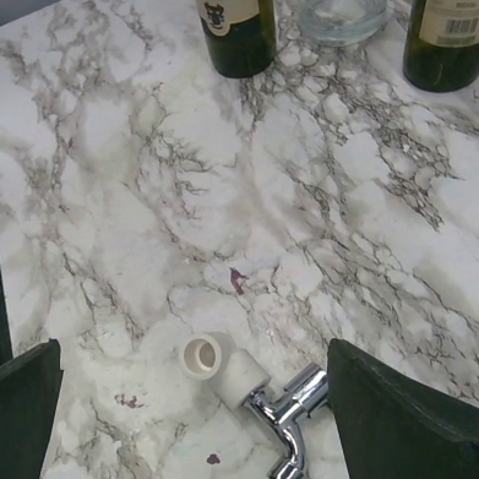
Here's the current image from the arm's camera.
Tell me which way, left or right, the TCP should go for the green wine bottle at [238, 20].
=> right
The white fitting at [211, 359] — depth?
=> 341 mm
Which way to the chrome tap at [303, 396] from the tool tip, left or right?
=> right
